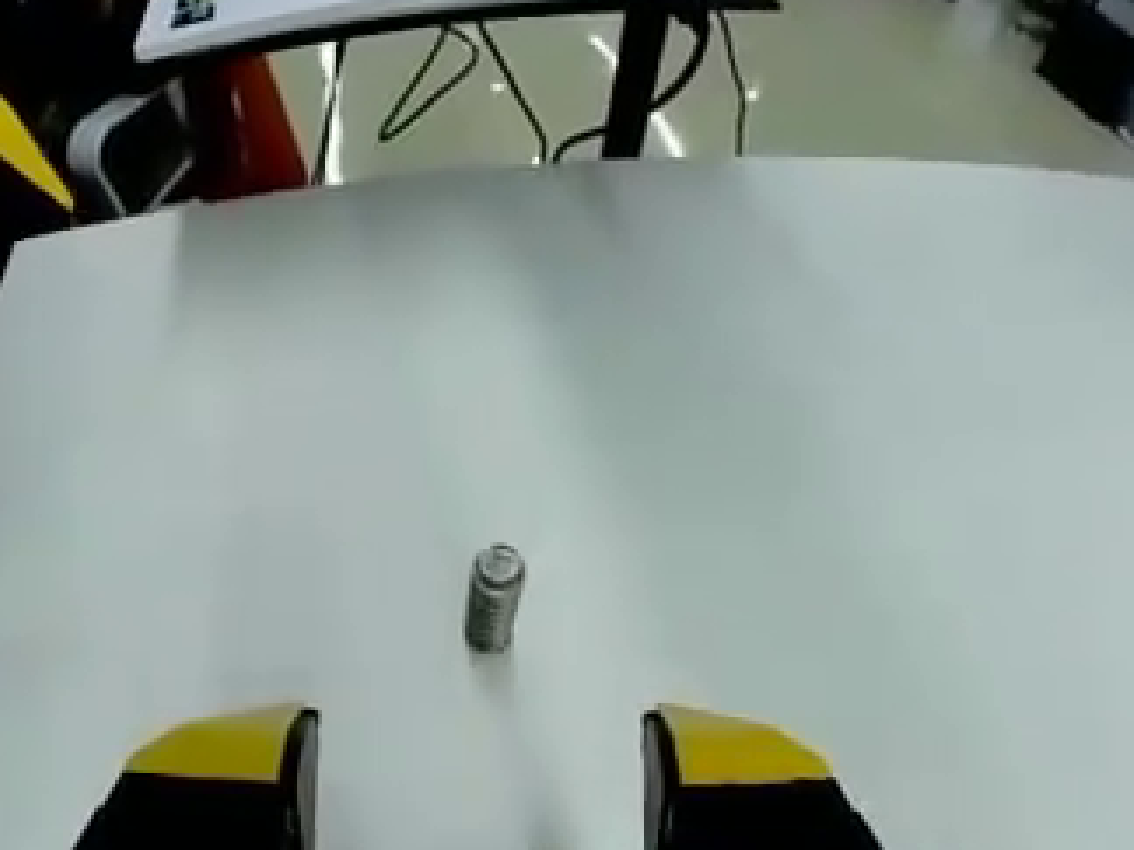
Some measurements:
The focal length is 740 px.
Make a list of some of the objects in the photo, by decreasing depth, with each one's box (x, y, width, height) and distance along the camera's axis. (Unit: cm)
1. gray mesh chair: [63, 80, 133, 140], 91.7 cm
2. metal cylinder: [466, 542, 59, 112], 20.0 cm

